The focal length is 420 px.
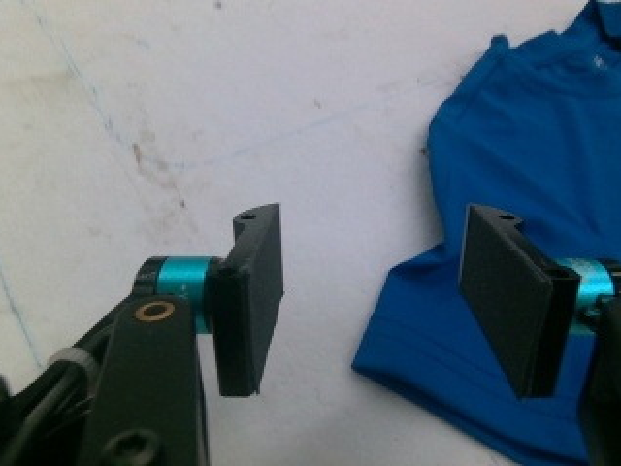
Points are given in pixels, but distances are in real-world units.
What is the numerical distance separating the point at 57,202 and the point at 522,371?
0.527ft

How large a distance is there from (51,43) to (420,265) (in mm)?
206

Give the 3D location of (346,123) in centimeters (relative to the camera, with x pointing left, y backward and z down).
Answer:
(-1.8, -20.6, -5.4)

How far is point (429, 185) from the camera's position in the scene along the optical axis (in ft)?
0.619

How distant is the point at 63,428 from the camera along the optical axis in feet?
0.207

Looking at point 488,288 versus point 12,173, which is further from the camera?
point 12,173

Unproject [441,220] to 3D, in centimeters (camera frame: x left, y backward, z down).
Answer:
(-5.5, -17.3, -0.5)

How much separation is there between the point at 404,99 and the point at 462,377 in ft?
0.484

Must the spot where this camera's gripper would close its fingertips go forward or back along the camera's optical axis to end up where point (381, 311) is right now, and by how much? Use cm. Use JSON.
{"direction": "forward", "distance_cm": 3.6}

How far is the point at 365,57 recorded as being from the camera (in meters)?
0.242

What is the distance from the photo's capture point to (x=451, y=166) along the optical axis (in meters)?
0.188

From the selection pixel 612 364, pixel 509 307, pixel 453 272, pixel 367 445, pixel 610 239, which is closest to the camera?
pixel 612 364

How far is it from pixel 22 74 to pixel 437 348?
21.3 cm

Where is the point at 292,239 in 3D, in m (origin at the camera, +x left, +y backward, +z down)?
(0.007, -0.162, 0.003)

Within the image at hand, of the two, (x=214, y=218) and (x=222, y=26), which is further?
(x=222, y=26)

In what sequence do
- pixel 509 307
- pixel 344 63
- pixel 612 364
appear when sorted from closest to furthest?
pixel 612 364
pixel 509 307
pixel 344 63

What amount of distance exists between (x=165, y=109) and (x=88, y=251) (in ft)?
0.257

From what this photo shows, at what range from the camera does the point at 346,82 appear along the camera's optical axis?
0.741 feet

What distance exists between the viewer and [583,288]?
0.074m

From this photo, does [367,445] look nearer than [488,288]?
No

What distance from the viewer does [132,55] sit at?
216 millimetres

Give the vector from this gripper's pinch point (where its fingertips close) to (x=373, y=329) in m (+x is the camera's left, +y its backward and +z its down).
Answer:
(-0.005, -0.032, 0.031)

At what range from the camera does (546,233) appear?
17.5cm

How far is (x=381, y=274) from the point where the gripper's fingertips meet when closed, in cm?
5.0

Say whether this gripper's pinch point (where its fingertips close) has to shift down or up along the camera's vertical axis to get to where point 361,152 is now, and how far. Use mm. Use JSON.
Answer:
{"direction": "up", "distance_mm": 39}

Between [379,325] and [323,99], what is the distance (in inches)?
4.85

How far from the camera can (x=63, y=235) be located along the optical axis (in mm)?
152
